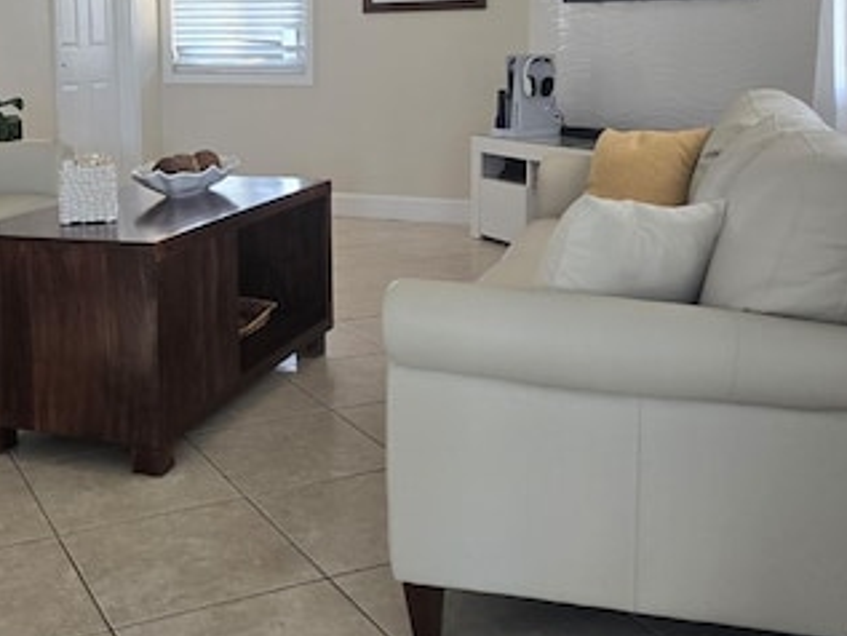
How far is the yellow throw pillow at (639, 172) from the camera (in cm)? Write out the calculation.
Edge pixels: (589, 163), (698, 162)
Physical size: about 31.9 cm
Size in the image = sqrt((698 - 589)^2 + (163 - 162)^2) = 109 px
Focal length: about 1150 px
Depth = focal length * physical size / size in the image = 1150 * 31.9 / 109 = 336.6 cm
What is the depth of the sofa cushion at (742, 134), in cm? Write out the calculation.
Edge pixels: (688, 195), (818, 113)
Physical size: about 38.4 cm
Size in the image = sqrt((818 - 688)^2 + (195 - 113)^2) = 154 px
Depth = focal length * physical size / size in the image = 1150 * 38.4 / 154 = 286.8 cm
